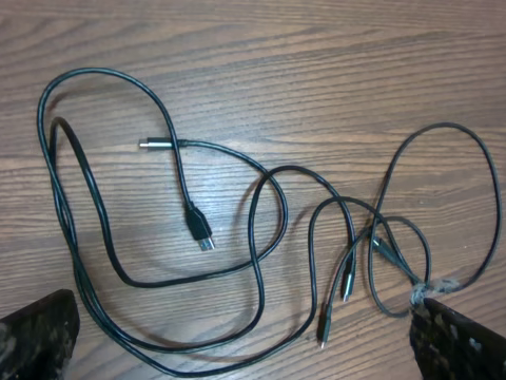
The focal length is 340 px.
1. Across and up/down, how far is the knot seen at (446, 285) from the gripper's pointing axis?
Right 22.1 centimeters and down 19.1 centimeters.
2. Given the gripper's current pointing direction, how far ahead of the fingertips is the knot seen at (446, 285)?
22.5 centimeters.
